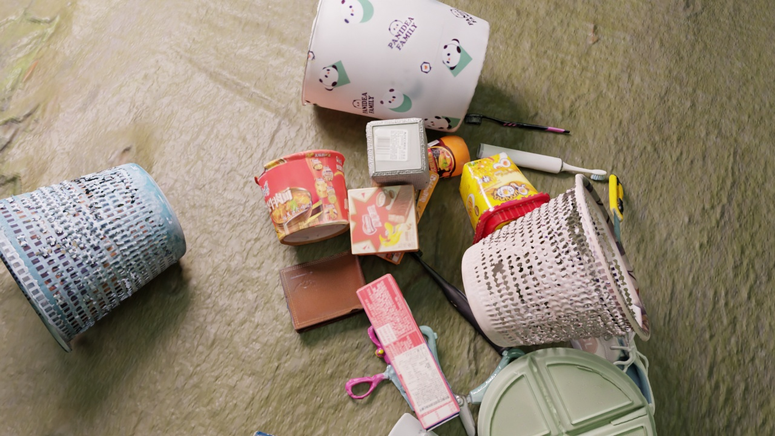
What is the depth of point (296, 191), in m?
0.773
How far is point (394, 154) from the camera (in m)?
0.749
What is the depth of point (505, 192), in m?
0.807
